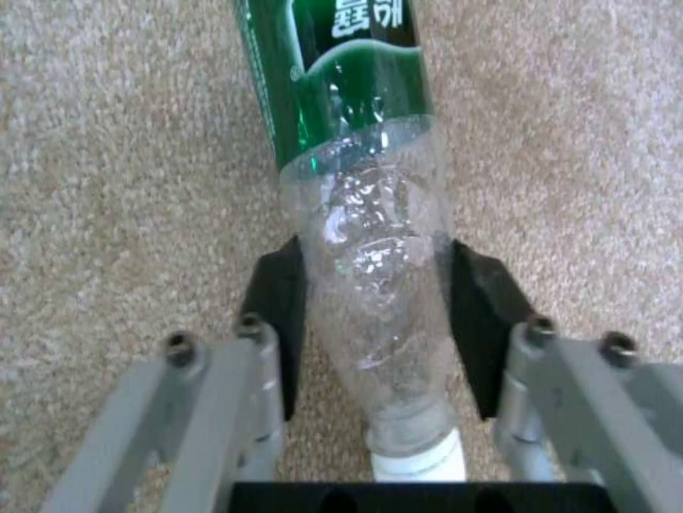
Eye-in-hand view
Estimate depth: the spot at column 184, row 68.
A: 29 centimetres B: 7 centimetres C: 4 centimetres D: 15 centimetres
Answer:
D: 15 centimetres
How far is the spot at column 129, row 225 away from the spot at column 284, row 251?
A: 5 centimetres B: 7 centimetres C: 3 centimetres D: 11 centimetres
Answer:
B: 7 centimetres
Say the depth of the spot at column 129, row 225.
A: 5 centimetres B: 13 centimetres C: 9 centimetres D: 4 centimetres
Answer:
B: 13 centimetres
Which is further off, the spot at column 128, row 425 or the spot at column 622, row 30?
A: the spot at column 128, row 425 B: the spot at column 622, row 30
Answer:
B: the spot at column 622, row 30
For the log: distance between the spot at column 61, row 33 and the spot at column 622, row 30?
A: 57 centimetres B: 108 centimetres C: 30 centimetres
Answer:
C: 30 centimetres
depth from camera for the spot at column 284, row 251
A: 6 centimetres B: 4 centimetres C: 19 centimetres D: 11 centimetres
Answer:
D: 11 centimetres
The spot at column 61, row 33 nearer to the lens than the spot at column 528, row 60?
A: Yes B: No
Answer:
A: Yes
